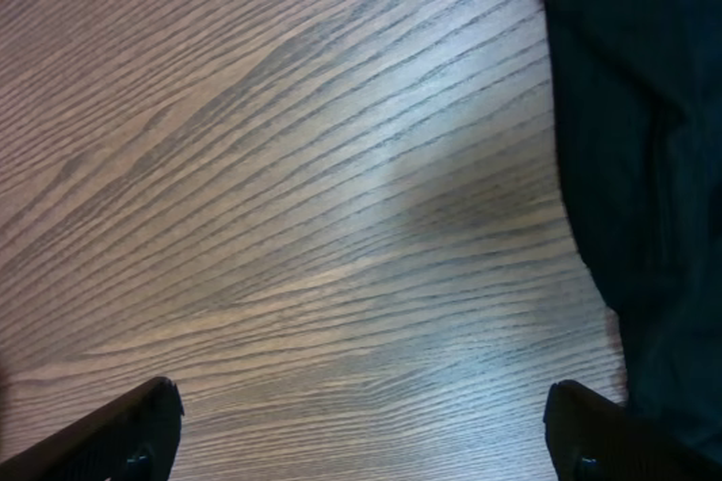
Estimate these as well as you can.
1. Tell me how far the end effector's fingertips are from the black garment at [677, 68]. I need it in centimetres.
That's about 17.4 cm.
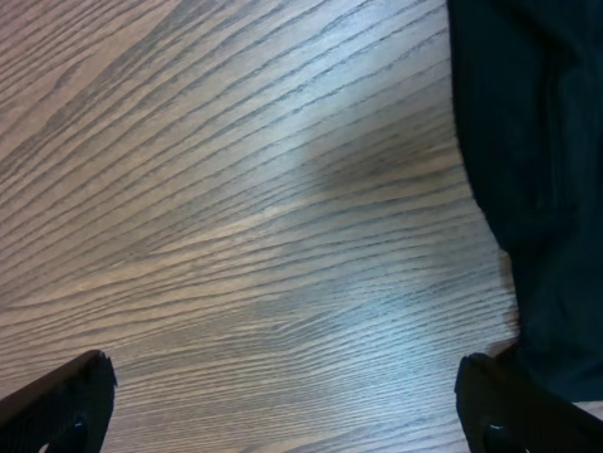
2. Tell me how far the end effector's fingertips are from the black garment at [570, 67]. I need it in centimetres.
That's about 15.6 cm.
